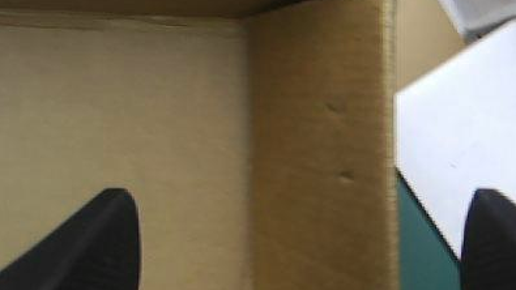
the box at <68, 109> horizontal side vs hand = left
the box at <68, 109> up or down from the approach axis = down
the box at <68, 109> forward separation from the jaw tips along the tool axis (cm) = 15.8
